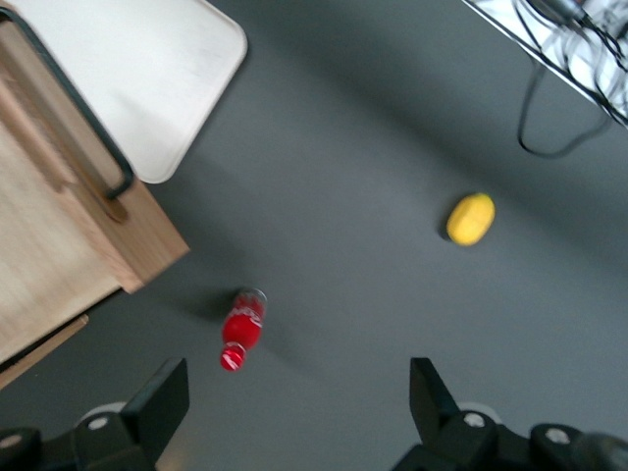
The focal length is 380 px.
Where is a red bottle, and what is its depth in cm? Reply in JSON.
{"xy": [242, 323], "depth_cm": 51.0}
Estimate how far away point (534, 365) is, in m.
0.695
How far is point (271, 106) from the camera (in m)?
0.567
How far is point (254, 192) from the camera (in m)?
0.594
